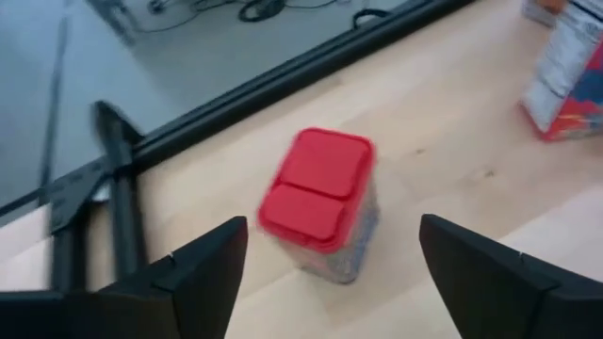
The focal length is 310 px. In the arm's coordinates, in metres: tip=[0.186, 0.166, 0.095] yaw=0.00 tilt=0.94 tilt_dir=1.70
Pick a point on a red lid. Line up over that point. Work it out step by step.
Red lid: pixel (318, 197)
Going straight down, the gripper lands at: (349, 291)
Gap right in the picture ~ -0.008 m
Gap up in the picture ~ 0.028 m
Picture right, in the arm's axes = (cos(yaw), sin(yaw)) = (cos(0.00), sin(0.00)) = (1.000, 0.000)
Picture up, in the arm's axes = (-sin(yaw), cos(yaw)) = (0.000, 1.000)
Move = gap right * picture right + gap up * picture up = -0.008 * (1.000, 0.000) + 0.028 * (0.000, 1.000) = (-0.008, 0.028) m
Goal = tip + move = (0.186, 0.166) + (-0.008, 0.028) = (0.178, 0.194) m
Distance to move = sqrt((-0.008)**2 + 0.028**2) = 0.029 m
Lined up before moving (within 0.02 m)? 0.029 >= 0.02, so no
